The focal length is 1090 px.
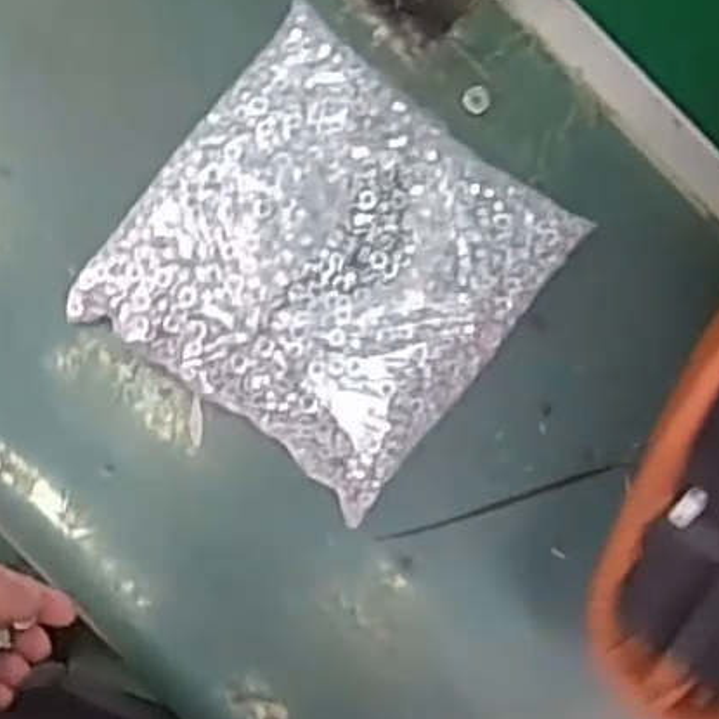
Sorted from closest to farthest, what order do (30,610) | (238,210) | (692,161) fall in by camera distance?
1. (30,610)
2. (238,210)
3. (692,161)

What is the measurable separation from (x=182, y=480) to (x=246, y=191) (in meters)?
0.197

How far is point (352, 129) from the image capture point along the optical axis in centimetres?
71.3

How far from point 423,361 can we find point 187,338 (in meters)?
0.152

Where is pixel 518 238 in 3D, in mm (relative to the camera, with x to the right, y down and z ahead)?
(105, -80, 726)

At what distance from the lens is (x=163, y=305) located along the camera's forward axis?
27.03 inches

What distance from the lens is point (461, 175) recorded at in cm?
71.9

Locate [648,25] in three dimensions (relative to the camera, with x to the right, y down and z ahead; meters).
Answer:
(0.429, -0.497, 1.636)

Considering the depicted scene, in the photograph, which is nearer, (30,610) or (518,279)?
(30,610)

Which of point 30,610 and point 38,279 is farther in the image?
point 38,279

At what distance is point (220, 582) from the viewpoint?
2.428ft

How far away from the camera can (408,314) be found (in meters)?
0.699

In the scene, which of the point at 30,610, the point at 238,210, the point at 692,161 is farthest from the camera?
the point at 692,161

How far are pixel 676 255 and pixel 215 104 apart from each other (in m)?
0.329

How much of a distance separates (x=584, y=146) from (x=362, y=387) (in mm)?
243

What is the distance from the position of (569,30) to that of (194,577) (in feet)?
1.533

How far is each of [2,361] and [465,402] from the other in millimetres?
313

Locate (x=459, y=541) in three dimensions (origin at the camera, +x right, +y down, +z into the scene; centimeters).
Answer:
(6.8, 12.4, 74.2)

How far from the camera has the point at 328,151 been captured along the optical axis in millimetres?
705

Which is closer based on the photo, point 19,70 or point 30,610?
point 30,610

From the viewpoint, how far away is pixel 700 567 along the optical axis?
0.614 metres

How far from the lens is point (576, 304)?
0.756 m

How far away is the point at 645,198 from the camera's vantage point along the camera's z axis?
76.5 centimetres
